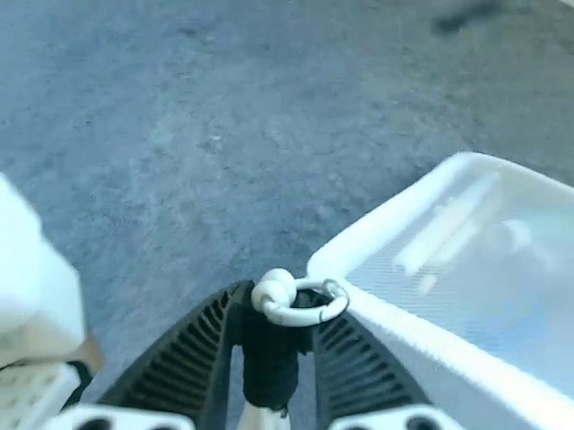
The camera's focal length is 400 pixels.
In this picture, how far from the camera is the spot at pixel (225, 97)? ~0.319 metres
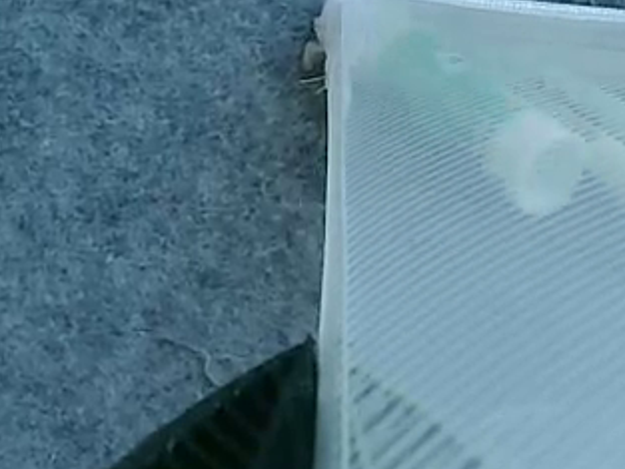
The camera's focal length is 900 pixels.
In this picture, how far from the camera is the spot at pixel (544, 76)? ~0.247 metres
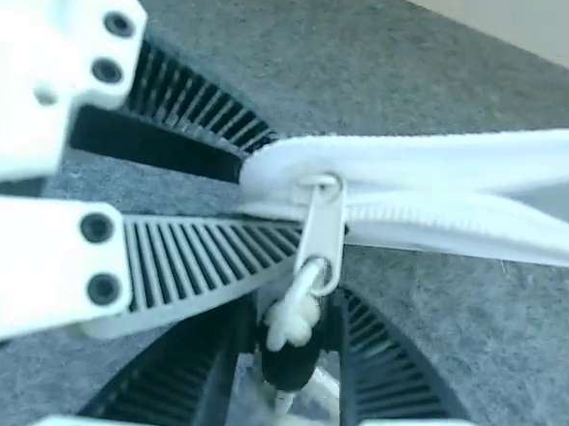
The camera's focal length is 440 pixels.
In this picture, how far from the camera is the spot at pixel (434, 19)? ~0.437 metres
